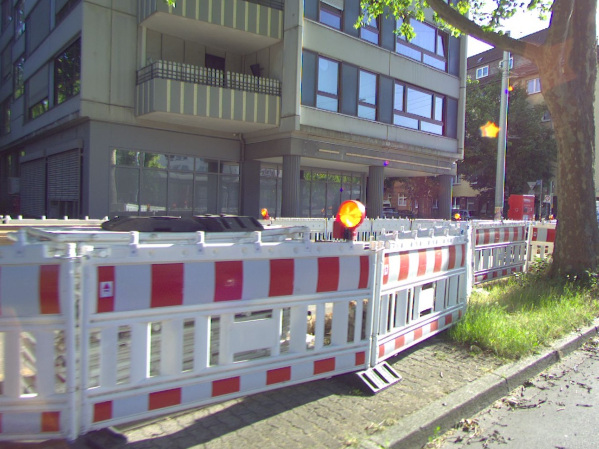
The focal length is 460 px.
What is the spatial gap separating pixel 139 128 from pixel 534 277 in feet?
38.5

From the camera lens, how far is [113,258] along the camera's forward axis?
2.55 metres

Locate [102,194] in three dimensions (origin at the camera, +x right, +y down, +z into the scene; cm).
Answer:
(-592, -86, 1369)

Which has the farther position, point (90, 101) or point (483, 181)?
point (483, 181)

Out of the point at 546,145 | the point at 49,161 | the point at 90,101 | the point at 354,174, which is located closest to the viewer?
the point at 90,101

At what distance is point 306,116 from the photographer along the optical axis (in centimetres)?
1512

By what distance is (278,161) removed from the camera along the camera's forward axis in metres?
18.1

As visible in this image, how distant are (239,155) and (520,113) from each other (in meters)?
31.0

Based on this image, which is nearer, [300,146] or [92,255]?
[92,255]

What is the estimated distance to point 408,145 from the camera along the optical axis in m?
18.5

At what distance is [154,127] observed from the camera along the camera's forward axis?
48.1 ft

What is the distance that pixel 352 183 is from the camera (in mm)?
20957

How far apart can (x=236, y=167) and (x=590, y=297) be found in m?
12.4

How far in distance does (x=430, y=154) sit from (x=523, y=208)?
10.3 meters

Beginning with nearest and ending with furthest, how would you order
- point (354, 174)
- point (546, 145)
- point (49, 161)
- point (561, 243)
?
point (561, 243), point (49, 161), point (354, 174), point (546, 145)

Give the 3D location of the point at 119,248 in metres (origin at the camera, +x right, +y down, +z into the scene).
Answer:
(-1.02, 0.13, 2.60)

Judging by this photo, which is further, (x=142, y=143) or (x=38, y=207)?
(x=38, y=207)

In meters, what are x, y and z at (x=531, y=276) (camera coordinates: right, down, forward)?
(3.97, 0.86, 8.00)

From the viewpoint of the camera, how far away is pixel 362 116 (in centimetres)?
1690

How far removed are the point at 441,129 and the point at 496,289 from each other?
1507cm

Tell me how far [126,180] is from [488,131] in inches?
1138

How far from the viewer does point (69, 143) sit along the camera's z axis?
14.3 m

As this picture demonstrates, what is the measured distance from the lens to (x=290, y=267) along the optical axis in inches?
410
